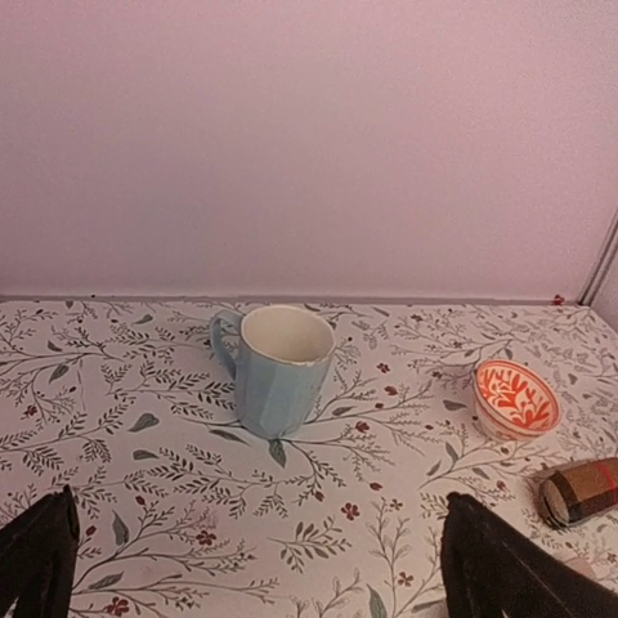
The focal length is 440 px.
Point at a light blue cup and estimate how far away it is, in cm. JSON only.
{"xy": [278, 370], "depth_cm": 34.3}
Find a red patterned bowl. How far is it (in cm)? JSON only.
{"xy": [519, 402], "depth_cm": 45.8}
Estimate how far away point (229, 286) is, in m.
0.621
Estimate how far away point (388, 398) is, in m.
0.479
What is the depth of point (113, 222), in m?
0.537
